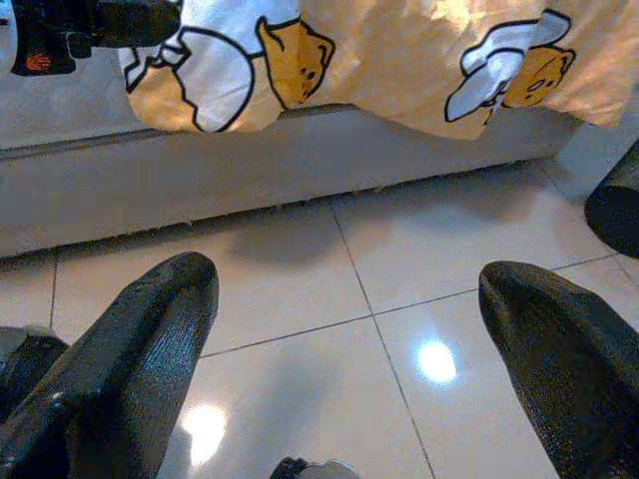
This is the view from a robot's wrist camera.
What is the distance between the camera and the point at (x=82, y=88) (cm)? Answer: 51.5cm.
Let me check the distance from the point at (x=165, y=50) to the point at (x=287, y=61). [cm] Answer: 14.1cm
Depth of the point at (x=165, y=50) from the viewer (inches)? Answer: The depth is 18.0in.
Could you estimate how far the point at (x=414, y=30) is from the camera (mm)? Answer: Approximately 495mm.
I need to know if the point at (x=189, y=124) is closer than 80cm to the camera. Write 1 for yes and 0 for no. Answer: 1
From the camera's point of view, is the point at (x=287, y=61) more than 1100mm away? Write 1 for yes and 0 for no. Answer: 0
